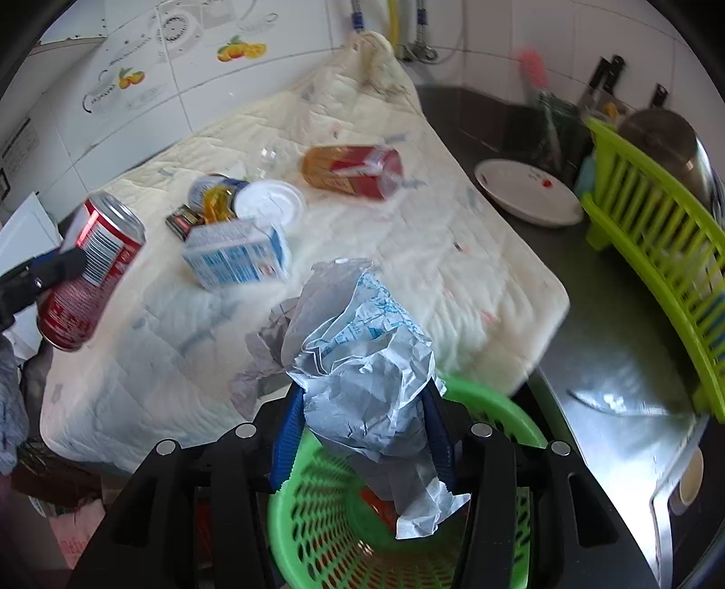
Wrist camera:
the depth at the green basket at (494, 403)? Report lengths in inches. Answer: about 9.3 inches
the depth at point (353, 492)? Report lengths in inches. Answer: about 14.9 inches
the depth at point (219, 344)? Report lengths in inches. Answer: about 9.9 inches
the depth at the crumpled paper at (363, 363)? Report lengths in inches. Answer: about 4.1 inches
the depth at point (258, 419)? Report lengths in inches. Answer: about 3.3 inches
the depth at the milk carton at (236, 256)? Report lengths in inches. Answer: about 10.1 inches
